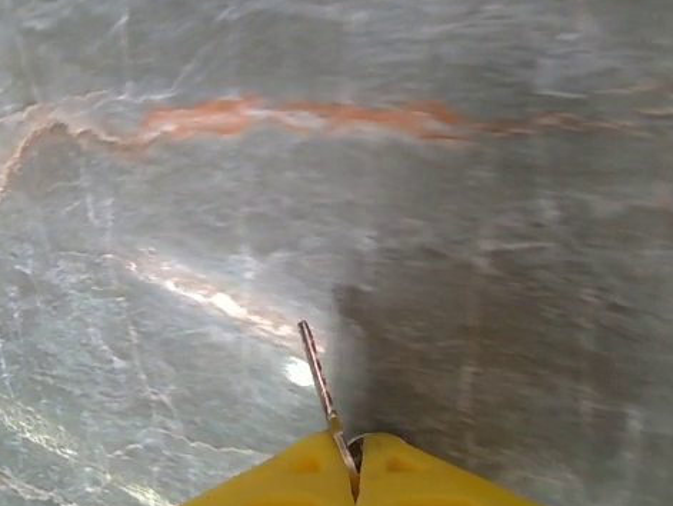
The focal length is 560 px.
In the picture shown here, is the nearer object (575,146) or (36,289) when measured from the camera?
(575,146)

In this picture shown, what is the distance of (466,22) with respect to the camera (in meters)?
0.080

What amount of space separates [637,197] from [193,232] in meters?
0.072

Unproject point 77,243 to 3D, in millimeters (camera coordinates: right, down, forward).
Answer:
(-48, -2, 106)

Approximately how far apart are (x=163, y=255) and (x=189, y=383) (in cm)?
2.5

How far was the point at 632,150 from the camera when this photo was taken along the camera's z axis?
0.078m

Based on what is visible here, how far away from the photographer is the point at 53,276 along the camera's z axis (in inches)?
4.30

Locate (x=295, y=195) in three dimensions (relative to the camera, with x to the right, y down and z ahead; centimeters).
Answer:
(-0.7, -1.0, 9.3)

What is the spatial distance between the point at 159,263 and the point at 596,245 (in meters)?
0.074

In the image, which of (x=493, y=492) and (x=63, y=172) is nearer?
(x=493, y=492)

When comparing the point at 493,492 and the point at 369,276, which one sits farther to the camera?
the point at 369,276

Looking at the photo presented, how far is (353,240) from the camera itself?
92 mm

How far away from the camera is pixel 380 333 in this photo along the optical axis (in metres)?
0.094

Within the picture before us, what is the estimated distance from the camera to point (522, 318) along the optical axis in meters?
0.087

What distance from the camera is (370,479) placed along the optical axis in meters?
0.075

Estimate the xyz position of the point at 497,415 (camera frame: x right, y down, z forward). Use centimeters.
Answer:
(2.7, 2.7, 9.2)

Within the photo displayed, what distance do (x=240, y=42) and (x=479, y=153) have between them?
1.64 inches

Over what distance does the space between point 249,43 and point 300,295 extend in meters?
0.042

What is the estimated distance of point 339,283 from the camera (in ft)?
0.309

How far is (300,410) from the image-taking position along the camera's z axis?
0.333 feet
